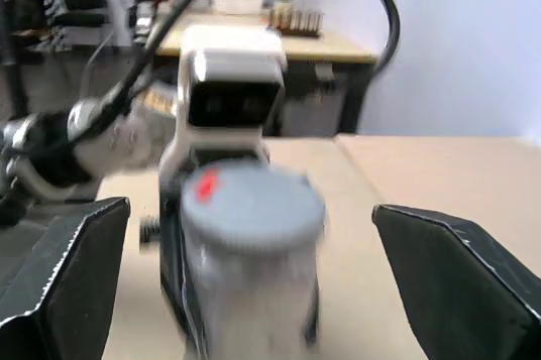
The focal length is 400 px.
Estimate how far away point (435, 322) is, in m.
0.079
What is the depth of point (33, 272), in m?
0.064
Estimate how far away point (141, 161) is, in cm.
30.5
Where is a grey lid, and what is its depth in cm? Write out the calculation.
Location: (244, 206)
Edges: (181, 202), (325, 210)
Span in pixels = sqrt((325 - 181)^2 + (210 - 202)^2) = 144 px
True span ≈ 4.7 cm
Depth = focal length * true span / span in pixels = 400 * 4.7 / 144 = 13.1 cm
